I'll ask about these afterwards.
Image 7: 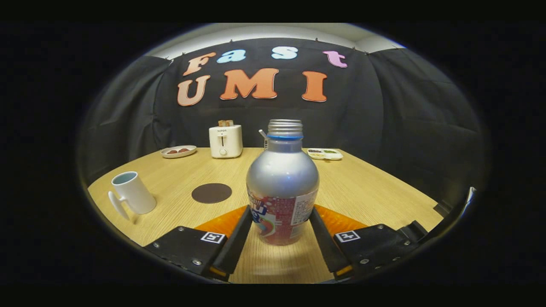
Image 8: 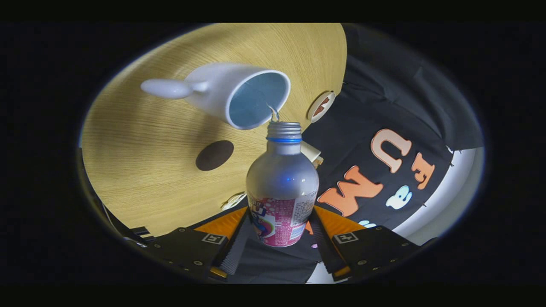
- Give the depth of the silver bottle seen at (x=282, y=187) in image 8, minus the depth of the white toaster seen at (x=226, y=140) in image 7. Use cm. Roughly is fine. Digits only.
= -43
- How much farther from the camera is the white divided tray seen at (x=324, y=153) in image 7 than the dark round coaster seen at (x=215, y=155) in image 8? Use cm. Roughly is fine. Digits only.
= 30
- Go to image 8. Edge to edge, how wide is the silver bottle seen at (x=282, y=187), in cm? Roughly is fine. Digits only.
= 6
